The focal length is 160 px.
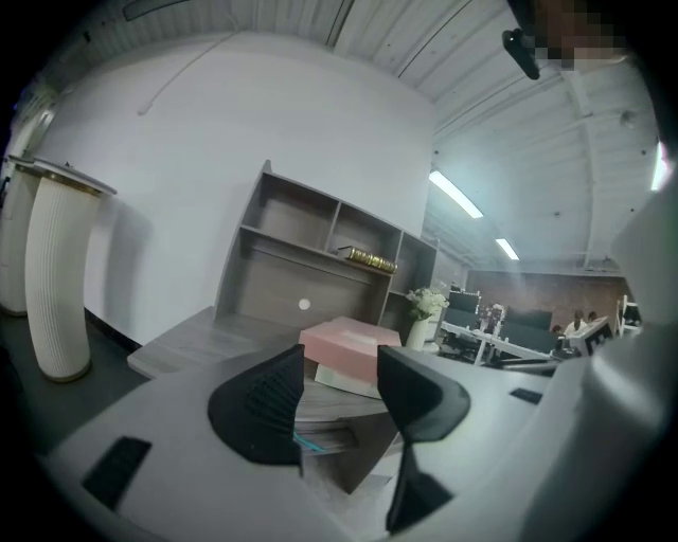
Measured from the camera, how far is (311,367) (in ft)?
1.300

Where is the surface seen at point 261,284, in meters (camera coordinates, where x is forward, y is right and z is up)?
(0.610, -0.325, -0.057)

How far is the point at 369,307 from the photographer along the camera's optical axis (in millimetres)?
739

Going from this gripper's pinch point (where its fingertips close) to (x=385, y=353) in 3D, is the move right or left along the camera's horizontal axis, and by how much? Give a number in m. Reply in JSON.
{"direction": "right", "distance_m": 0.019}

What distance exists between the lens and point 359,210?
60.1cm

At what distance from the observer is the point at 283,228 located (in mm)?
633

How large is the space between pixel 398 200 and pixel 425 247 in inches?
11.97

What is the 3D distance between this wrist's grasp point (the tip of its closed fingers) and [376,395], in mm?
328

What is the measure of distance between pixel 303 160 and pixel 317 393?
0.871m

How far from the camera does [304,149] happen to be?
64.9 centimetres

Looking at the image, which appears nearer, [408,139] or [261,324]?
[261,324]

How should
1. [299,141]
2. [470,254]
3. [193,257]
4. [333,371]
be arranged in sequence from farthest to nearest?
[470,254] > [299,141] > [193,257] > [333,371]

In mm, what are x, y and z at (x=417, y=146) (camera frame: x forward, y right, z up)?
(886, 535, 865)

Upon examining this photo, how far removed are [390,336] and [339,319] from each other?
0.624ft

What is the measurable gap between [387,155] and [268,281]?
93.7 cm

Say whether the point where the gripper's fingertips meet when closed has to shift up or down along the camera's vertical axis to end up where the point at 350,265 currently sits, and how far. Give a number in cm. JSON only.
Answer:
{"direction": "up", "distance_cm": 7.4}

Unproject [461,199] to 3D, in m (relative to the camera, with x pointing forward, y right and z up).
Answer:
(1.746, 1.613, 0.953)

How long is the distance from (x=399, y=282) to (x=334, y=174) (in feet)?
2.121

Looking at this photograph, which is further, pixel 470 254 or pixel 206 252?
pixel 470 254

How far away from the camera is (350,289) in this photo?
739mm

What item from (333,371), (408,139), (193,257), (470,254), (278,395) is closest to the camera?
(278,395)

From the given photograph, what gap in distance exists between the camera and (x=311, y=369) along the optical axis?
0.387 metres

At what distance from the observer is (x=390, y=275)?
0.657 meters

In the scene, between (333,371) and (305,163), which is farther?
(305,163)

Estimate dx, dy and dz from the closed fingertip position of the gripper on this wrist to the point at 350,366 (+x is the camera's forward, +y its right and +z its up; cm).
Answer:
(19.5, 1.1, -15.0)

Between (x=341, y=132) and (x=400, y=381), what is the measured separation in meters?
1.020

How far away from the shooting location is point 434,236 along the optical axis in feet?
12.736
